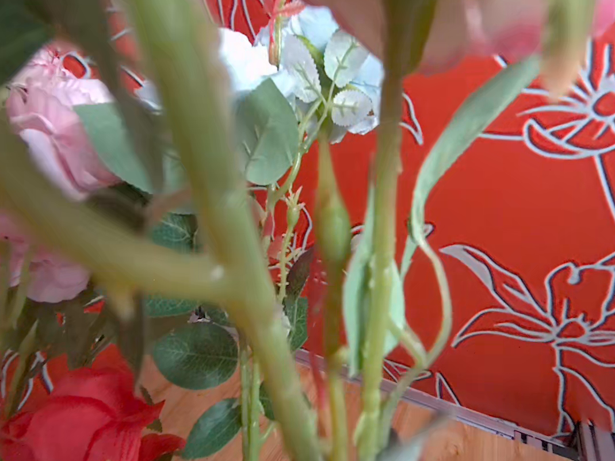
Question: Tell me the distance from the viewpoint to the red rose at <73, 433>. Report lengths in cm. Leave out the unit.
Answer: 18.5

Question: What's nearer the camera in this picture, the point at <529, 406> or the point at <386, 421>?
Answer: point at <386, 421>

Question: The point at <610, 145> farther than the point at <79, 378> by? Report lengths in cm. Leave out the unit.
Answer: 24.4

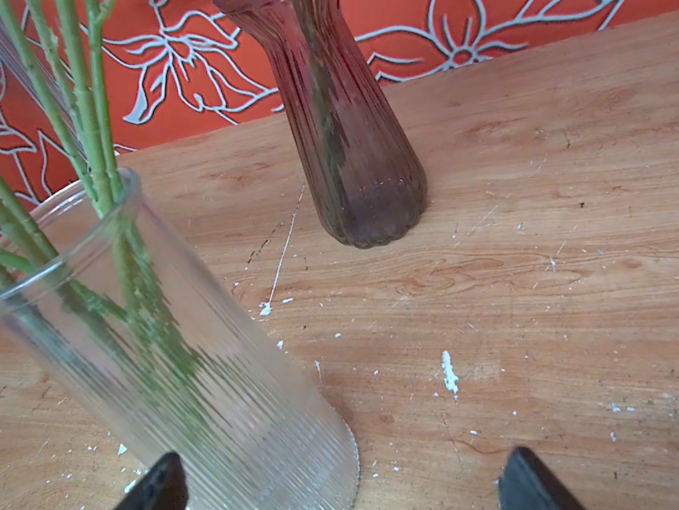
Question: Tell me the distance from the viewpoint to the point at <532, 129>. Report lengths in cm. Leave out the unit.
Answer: 42.1

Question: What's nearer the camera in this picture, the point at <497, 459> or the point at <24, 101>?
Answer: point at <497, 459>

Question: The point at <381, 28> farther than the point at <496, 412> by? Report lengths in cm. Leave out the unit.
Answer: 32.3

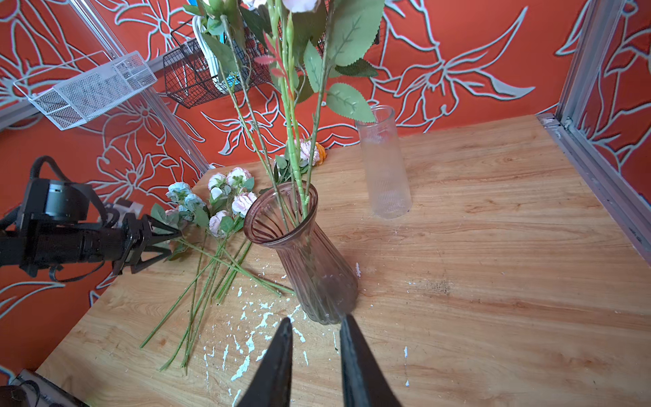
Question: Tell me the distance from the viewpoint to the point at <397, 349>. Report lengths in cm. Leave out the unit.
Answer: 31.9

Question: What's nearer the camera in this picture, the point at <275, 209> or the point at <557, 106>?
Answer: point at <275, 209>

